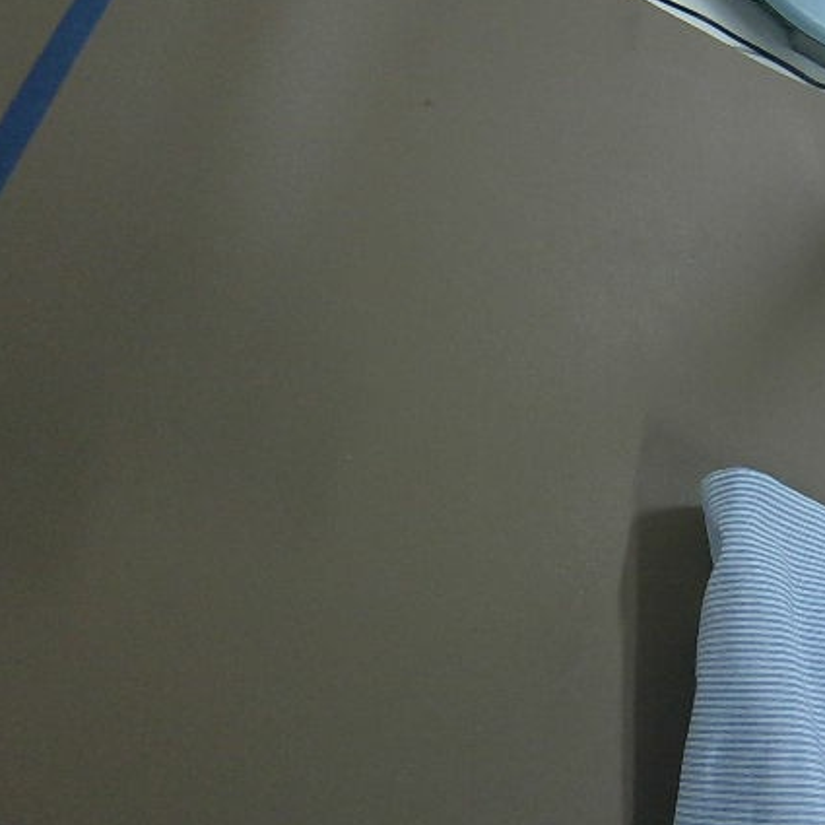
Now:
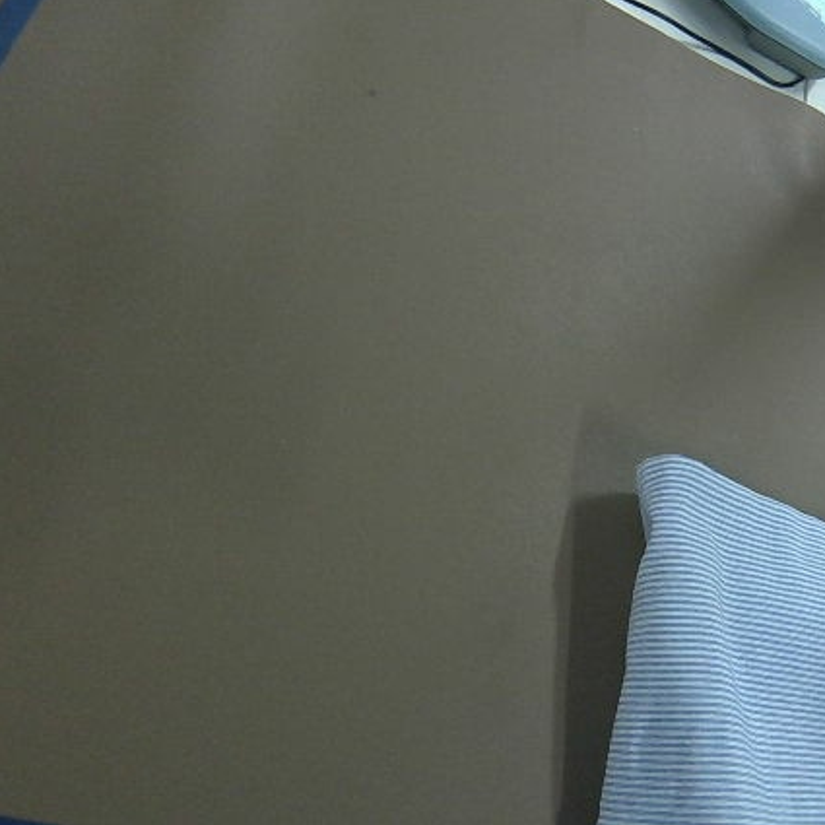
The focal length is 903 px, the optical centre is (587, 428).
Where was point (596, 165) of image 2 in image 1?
[652, 173]
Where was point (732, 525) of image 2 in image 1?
[800, 538]
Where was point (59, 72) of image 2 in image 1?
[120, 87]
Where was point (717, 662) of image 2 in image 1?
[790, 681]
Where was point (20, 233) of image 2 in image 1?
[85, 250]
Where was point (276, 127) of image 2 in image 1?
[335, 138]
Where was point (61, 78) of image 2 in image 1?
[122, 93]
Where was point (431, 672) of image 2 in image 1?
[502, 692]
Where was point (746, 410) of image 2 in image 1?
[808, 420]
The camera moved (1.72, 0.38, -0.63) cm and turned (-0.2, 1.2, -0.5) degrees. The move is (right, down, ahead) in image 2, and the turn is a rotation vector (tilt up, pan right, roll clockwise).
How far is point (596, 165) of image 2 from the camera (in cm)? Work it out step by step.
Match in image 1: (652, 173)
Lens distortion: small
Without the rotation = (652, 173) rotated by (0.2, -1.2, 0.5) degrees = (635, 170)
Shift in x = 635 - 596 = 39 px
Pixels from centre = 635 - 587 = 48 px
Depth = (focal length * move right - pixels from centre * move ahead) / shift = (903 * 1.72 - 48 * (-0.63)) / 39 = (1553.16 - (-30.24)) / 39 = 1583.4 / 39 = 40.6 cm
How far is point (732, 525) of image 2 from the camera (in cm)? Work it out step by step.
Match in image 1: (800, 538)
Lens distortion: small
Without the rotation = (800, 538) rotated by (0.2, -1.2, 0.5) degrees = (779, 536)
Shift in x = 779 - 732 = 47 px
Pixels from centre = 779 - 587 = 192 px
Depth = (focal length * move right - pixels from centre * move ahead) / shift = (903 * 1.72 - 192 * (-0.63)) / 47 = (1553.16 - (-120.96)) / 47 = 1674.12 / 47 = 35.6 cm
